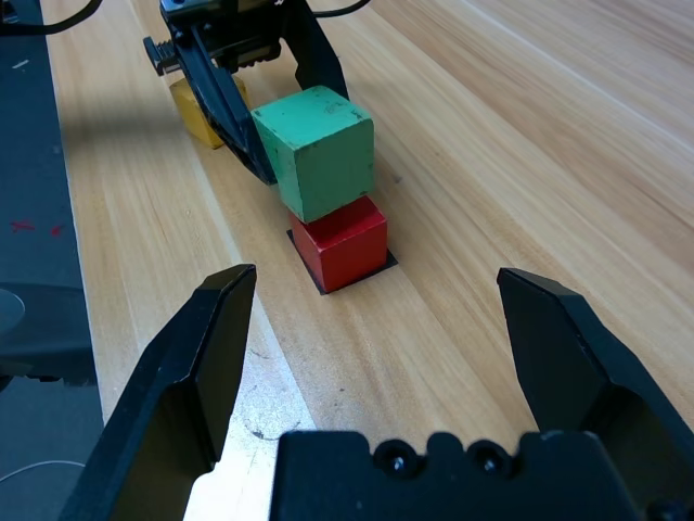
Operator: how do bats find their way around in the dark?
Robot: many of them use echolocation, making high-pitched calls and listening for the echoes.
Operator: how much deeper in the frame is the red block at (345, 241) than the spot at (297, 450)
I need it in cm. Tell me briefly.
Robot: Just about 15 cm.
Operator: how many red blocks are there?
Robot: just one
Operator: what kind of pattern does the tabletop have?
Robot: it has a light wood grain with long streaks running along it.
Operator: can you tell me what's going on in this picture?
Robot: a black robot gripper is holding a green block on or just above a red block on a wooden table, with a yellow block behind and another gripper's black jaws in the foreground.
